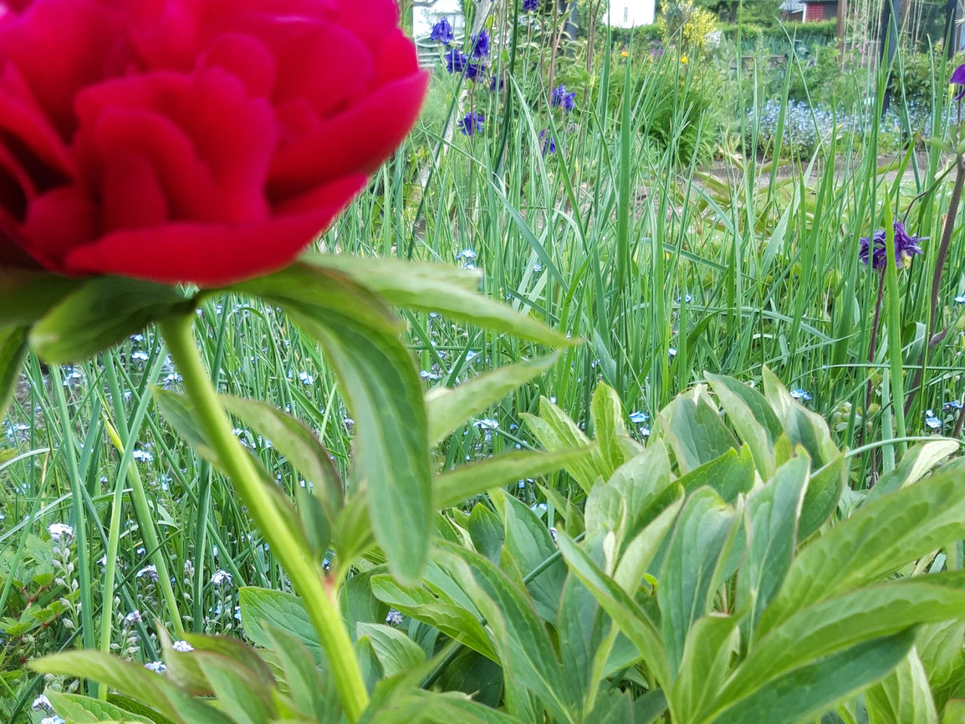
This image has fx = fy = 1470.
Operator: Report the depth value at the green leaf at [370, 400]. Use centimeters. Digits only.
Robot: 34.9
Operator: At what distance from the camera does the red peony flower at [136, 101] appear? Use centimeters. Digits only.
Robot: 31.3
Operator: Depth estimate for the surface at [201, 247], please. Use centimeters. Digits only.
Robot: 31.1
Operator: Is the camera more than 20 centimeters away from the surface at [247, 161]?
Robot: Yes
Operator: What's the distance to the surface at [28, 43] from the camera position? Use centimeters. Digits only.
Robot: 31.7
